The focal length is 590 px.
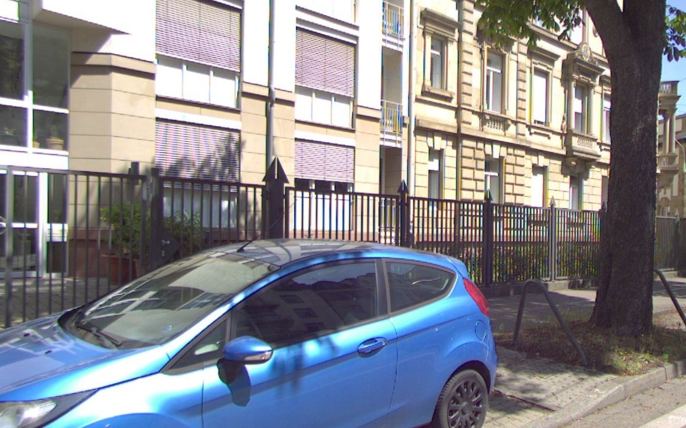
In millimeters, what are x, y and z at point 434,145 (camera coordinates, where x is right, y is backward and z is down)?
(3115, -19708, -2218)

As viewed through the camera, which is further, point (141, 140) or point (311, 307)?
point (141, 140)

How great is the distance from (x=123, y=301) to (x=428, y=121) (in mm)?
16490

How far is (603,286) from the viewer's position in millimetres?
7536

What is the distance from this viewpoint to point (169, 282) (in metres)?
3.71

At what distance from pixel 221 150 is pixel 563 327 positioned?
32.6 feet

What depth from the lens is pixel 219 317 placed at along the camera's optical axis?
15.4 feet

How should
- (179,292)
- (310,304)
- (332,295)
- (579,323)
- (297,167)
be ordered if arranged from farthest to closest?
(297,167) > (579,323) > (310,304) > (332,295) > (179,292)

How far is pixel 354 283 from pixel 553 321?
16.5ft

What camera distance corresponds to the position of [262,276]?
3365 millimetres

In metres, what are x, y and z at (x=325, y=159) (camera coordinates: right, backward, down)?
(-0.48, -16.94, -1.48)

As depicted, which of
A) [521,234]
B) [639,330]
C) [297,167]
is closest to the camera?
[639,330]

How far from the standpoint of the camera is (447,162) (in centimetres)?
2011

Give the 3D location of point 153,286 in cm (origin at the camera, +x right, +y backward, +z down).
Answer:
(-122, -395, 46)

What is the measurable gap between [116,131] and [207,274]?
1085 centimetres

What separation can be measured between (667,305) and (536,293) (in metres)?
2.63

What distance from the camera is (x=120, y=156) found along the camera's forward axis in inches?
530

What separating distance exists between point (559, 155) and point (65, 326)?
23732 millimetres

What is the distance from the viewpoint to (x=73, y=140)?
1332 centimetres

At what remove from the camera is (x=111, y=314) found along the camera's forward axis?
351cm

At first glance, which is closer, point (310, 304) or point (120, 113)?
point (310, 304)

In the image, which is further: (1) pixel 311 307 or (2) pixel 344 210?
(2) pixel 344 210

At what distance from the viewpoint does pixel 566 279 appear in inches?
547
